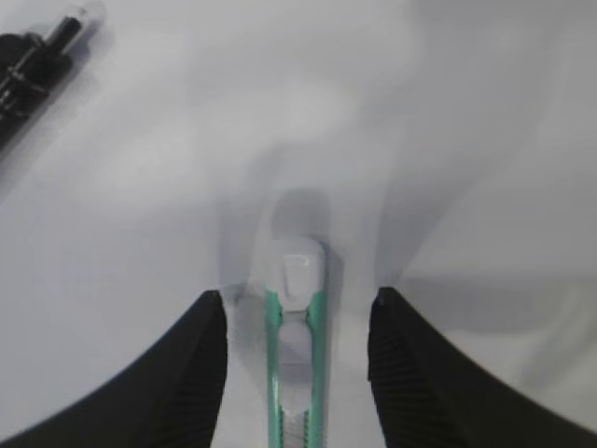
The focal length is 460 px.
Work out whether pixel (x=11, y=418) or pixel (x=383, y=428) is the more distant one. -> pixel (x=11, y=418)
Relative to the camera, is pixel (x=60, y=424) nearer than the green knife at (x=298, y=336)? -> Yes.
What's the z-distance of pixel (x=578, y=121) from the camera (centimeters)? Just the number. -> 12
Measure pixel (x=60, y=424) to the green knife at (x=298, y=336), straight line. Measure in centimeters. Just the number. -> 6
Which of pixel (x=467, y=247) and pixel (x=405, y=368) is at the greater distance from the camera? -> pixel (x=467, y=247)
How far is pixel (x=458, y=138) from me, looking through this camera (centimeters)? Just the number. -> 12
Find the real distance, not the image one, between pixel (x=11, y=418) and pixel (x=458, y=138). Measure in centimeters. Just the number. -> 15
